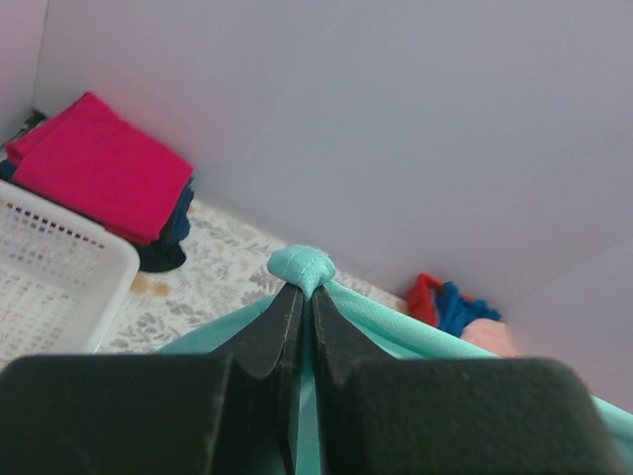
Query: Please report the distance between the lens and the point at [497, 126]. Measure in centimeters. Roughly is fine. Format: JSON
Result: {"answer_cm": 72}
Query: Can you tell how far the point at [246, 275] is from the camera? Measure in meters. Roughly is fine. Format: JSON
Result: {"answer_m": 0.75}
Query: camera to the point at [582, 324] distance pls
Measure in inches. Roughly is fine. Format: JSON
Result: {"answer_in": 35}
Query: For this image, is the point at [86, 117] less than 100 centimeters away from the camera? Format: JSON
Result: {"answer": true}
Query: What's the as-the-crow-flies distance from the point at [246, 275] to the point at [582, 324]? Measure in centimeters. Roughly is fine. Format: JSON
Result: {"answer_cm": 77}
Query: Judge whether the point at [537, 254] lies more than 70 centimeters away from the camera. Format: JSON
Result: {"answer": true}
